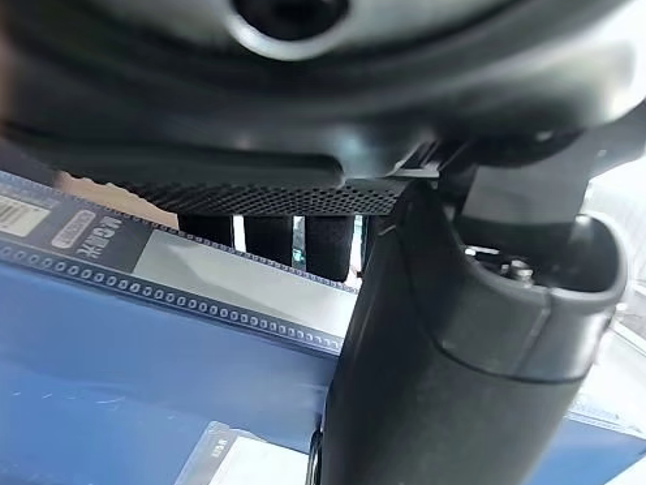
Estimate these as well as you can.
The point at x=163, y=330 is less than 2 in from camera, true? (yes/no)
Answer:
no
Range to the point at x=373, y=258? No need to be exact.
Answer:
Somewhere near 3 in.
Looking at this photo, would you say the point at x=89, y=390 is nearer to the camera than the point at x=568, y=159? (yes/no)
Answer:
no
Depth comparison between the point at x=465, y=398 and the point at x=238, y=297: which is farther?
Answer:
The point at x=238, y=297, it's more distant.
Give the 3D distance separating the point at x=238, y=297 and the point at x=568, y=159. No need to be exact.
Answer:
3 in
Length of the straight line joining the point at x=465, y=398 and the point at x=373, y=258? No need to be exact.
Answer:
About 1 in apart.
